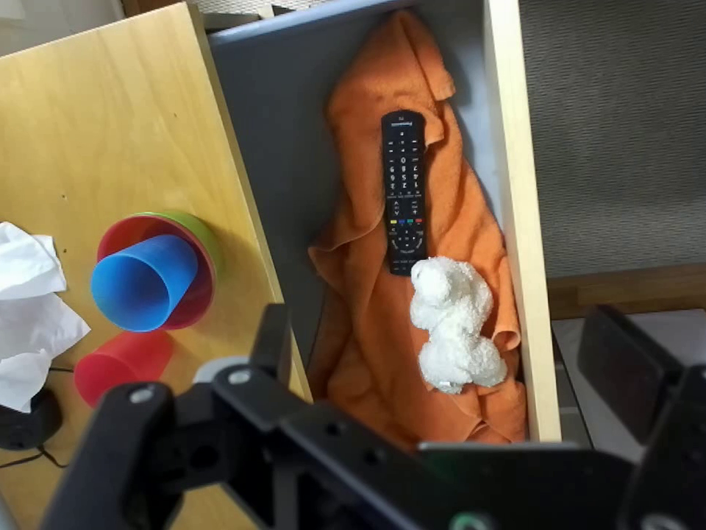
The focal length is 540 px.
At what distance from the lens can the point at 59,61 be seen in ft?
1.638

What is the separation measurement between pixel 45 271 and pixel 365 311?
0.396 metres

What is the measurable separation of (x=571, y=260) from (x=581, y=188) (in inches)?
6.70

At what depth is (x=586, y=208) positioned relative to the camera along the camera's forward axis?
1219 millimetres

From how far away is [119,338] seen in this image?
55.4 cm

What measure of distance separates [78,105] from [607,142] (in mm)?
1034

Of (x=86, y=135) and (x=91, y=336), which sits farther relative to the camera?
(x=91, y=336)

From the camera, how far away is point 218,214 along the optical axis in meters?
0.531

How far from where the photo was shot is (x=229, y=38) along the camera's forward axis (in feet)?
1.748

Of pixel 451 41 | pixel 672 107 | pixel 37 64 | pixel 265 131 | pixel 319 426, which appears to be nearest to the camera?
pixel 319 426

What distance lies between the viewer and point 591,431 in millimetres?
1029

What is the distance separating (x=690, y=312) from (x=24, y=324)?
131.2 cm

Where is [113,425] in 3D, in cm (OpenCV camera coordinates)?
(-4.4, 2.9, 9.7)

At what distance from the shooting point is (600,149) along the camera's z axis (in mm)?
1167

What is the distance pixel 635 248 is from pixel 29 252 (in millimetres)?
1184

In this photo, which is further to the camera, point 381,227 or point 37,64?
point 381,227

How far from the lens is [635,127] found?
1.141 meters

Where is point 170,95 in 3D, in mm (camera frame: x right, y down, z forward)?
(-169, -157, 495)

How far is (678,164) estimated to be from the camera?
3.788 ft

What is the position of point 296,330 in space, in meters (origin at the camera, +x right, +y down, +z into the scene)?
(-0.088, 0.102, 0.834)

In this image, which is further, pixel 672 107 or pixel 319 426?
pixel 672 107

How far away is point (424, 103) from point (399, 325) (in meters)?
0.297

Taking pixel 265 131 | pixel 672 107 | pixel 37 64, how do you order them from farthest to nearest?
pixel 672 107 → pixel 265 131 → pixel 37 64
